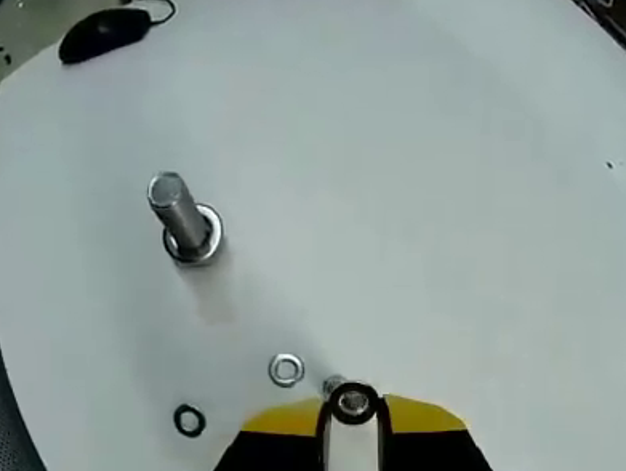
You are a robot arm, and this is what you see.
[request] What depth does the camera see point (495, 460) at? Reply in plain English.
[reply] The camera is 16 centimeters from point (495, 460).
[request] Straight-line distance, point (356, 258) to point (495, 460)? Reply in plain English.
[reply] Best guess: 16 centimeters.
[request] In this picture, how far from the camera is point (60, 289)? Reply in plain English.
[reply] The depth is 18 centimeters.
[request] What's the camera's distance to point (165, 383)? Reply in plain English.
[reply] Around 17 centimeters.
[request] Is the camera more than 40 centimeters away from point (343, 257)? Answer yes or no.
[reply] no
